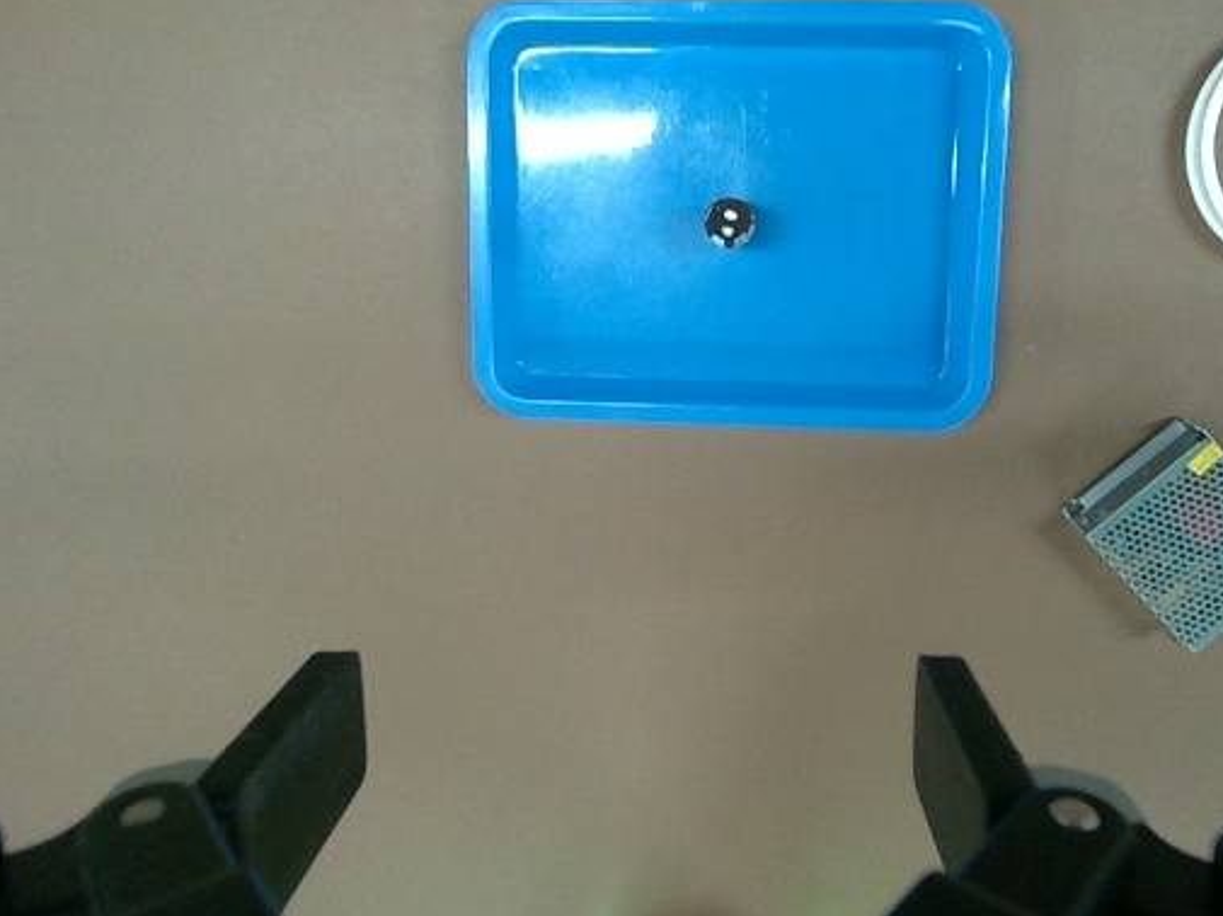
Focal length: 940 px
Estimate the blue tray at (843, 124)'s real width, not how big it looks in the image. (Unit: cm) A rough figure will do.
Maybe 33 cm.

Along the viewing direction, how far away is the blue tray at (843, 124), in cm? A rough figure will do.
Close to 60 cm.

